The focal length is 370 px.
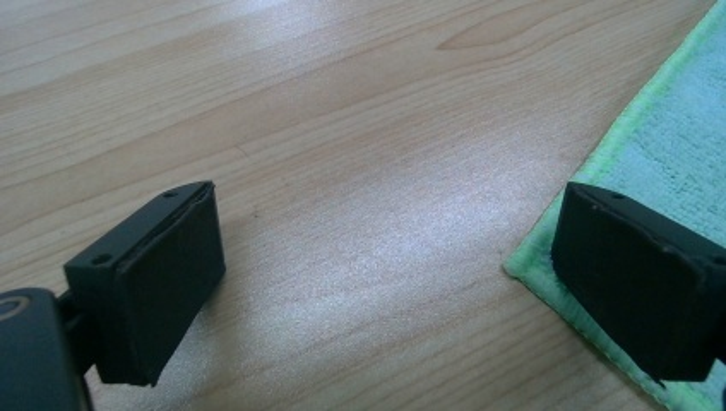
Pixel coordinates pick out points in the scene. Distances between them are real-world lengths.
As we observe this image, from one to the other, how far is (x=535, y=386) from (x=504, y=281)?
25 millimetres

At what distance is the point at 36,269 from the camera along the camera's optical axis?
3.78 inches

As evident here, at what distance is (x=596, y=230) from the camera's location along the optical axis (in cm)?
7.6

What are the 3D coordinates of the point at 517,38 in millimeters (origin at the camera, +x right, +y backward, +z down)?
(56, -134, -61)

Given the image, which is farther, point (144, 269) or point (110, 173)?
point (110, 173)

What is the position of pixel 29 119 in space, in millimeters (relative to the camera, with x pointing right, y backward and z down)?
(-104, -115, -27)

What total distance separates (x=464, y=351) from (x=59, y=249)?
109 millimetres

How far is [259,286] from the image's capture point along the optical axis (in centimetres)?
9.5

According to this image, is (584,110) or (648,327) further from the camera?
(584,110)

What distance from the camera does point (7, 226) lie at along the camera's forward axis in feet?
0.330

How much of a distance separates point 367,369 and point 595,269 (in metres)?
0.055

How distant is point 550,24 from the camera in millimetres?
138

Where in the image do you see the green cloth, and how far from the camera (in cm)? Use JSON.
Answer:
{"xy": [660, 163], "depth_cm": 10.3}

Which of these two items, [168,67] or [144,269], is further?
[168,67]

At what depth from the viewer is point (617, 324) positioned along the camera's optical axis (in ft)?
0.238

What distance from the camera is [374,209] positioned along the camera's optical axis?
10.5 centimetres

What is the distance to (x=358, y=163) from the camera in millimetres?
111
